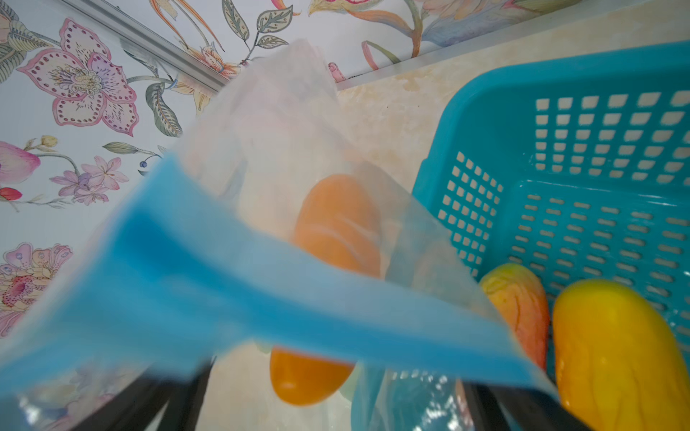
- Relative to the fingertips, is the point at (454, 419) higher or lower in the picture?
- lower
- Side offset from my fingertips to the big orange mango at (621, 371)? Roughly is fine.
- 15 centimetres right
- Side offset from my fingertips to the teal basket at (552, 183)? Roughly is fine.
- 18 centimetres right
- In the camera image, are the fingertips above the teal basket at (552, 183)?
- no
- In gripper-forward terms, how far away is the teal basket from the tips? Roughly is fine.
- roughly 13 centimetres
